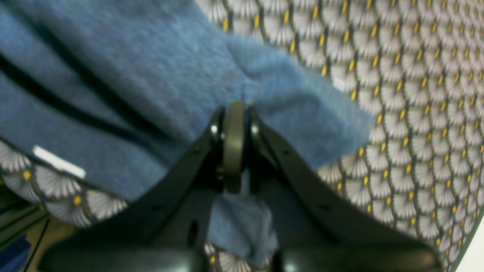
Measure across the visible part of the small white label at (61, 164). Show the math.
Physical span ~ 3.9 cm
Opposite edges: (33, 150), (85, 176)
Span in the image = sqrt((85 - 33)**2 + (176 - 150)**2) = 58 px
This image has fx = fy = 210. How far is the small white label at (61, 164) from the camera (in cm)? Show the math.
Depth = focal length * physical span / span in the image = 210 * 3.9 / 58 = 14.1 cm
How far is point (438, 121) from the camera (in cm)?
22.3
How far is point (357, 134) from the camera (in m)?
0.146
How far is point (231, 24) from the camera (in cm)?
17.3
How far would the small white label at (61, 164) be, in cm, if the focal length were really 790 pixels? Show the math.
Depth = focal length * physical span / span in the image = 790 * 3.9 / 58 = 53.1 cm
